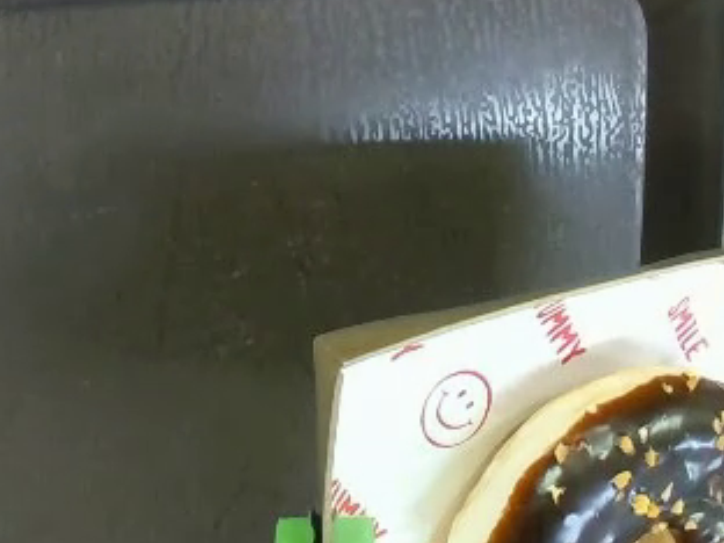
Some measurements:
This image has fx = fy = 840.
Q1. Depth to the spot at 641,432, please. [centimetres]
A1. Roughly 15.7 cm from the viewpoint.

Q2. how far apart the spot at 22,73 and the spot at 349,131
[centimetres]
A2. About 10.1 cm.

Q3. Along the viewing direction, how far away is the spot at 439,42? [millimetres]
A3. Its depth is about 250 mm.

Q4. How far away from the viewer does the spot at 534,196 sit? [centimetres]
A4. About 26.8 cm.

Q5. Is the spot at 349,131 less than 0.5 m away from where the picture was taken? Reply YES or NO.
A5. YES.

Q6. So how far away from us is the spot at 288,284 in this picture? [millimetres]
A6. About 265 mm.

